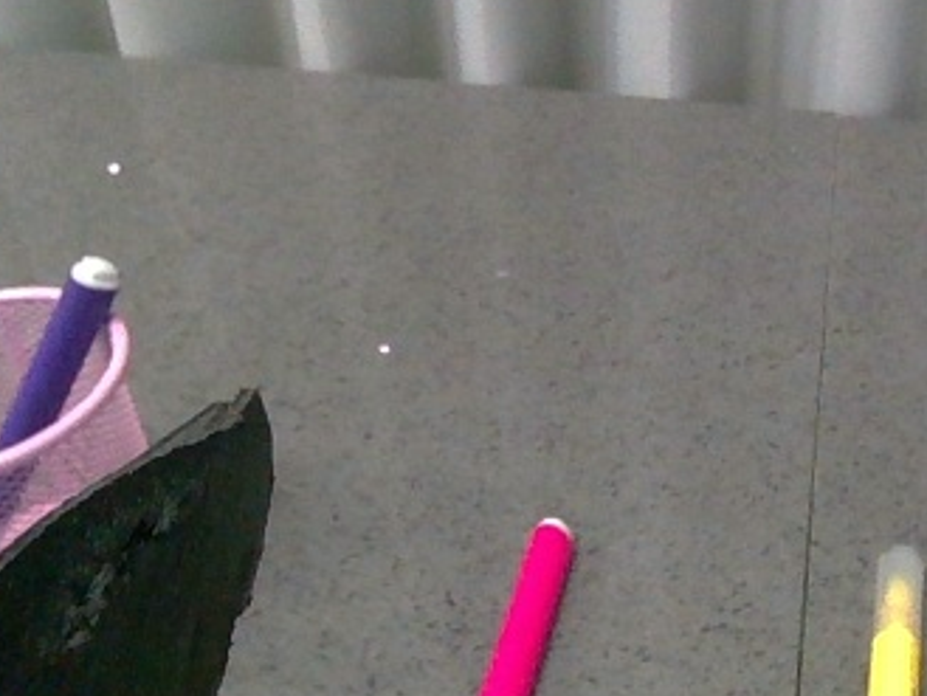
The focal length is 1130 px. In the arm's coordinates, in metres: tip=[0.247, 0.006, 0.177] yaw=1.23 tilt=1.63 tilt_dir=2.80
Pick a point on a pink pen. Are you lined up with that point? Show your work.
Pink pen: at (508, 669)
Going straight down, the gripper lands: below the image
Gap right in the image: about -0.055 m
Gap up in the image: about 0.165 m
Image right, in the arm's axes = (cos(yaw), sin(yaw)) = (cos(1.23), sin(1.23)) = (0.334, 0.942)
Image up, in the arm's axes = (-sin(yaw), cos(yaw)) = (-0.942, 0.334)
Move = gap right * image right + gap up * image up = -0.055 * (0.334, 0.942) + 0.165 * (-0.942, 0.334) = (-0.174, 0.003) m
Goal = tip + move = (0.247, 0.006) + (-0.174, 0.003) = (0.073, 0.009) m
Distance to move = sqrt((-0.174)^2 + 0.003^2) = 0.174 m
Lined up (within 0.02 m)? 0.174 >= 0.02, so no
